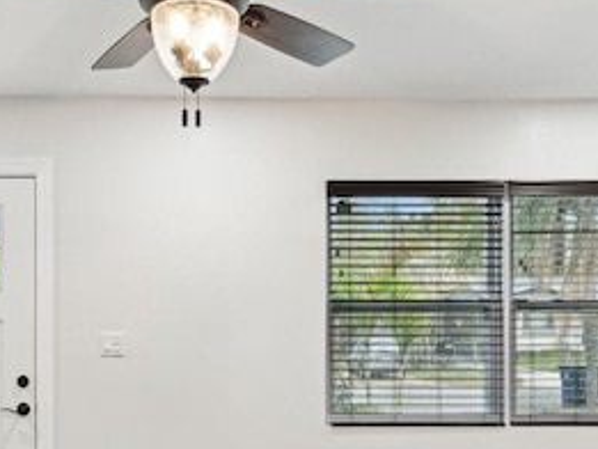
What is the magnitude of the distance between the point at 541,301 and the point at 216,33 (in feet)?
8.30

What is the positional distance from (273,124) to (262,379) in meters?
1.28

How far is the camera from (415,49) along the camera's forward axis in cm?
313

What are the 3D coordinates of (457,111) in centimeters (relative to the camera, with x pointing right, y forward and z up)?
(77, 384, 54)

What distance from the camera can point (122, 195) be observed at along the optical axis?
3536 millimetres

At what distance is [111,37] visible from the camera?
2878 mm

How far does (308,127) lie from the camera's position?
3718 millimetres

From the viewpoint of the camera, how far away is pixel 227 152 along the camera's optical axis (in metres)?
3.64

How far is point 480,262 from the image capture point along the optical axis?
12.3ft

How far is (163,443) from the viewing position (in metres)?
3.37

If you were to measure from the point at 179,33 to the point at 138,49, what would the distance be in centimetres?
42

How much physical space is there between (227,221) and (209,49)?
1.81 m

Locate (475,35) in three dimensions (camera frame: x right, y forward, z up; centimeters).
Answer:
(67, 303, 71)

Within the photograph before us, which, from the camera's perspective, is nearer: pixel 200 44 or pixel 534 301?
pixel 200 44

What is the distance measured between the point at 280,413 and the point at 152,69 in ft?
5.72

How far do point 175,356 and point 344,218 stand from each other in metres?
1.11

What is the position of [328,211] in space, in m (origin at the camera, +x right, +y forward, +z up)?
(0.14, 3.68, 0.05)

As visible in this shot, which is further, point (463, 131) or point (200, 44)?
point (463, 131)

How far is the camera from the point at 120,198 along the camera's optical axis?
3533 mm

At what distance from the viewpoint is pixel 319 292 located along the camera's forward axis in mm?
3595
